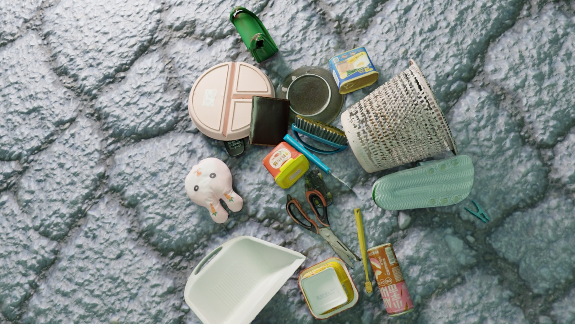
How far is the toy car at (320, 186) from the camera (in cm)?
97.8
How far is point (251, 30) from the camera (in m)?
1.024
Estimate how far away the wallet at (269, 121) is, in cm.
101.7
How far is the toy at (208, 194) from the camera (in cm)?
101.7
